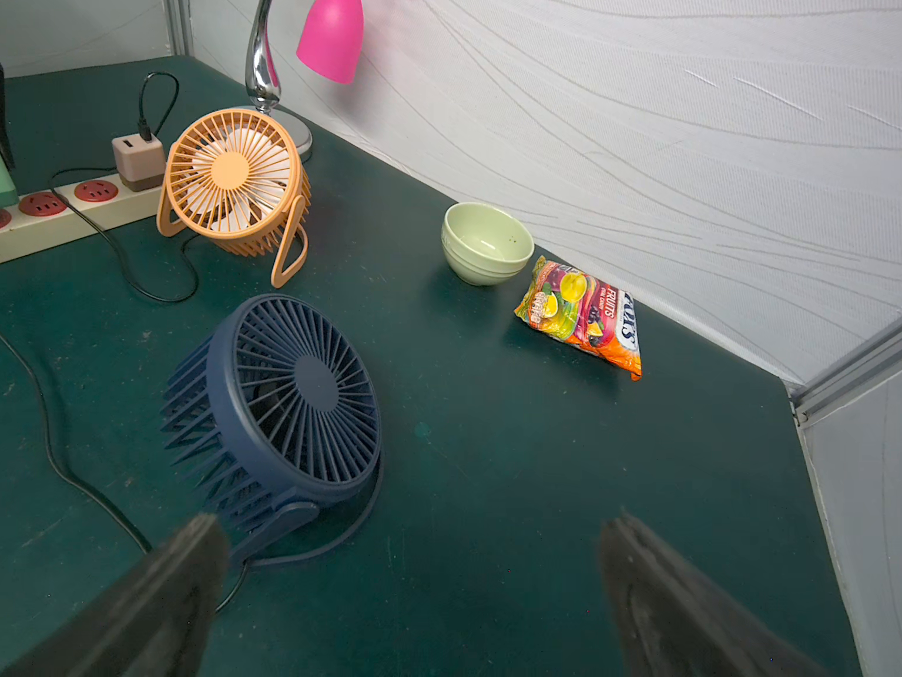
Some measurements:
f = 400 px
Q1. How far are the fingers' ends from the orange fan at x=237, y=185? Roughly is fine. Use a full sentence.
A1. The orange fan at x=237, y=185 sits 38 centimeters from the gripper's fingertips.

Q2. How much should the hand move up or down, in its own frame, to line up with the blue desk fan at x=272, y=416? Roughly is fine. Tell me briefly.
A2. It's 5 centimeters down in the gripper's frame.

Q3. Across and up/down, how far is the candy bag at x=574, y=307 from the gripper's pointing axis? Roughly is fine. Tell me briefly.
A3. It's 20 centimeters right and 11 centimeters down.

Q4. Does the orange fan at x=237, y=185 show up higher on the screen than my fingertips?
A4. Yes.

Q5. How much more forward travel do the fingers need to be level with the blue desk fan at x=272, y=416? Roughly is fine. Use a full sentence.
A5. For the fingertips to be even with the blue desk fan at x=272, y=416, the arm must advance 11 centimeters.

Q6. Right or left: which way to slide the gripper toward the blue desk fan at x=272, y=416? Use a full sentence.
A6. From the hand's current position, the blue desk fan at x=272, y=416 is to the left.

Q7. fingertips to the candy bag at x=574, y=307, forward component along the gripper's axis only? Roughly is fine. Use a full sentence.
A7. Along the gripper's pointing direction, the candy bag at x=574, y=307 lies ahead of the fingertips by 37 centimeters.

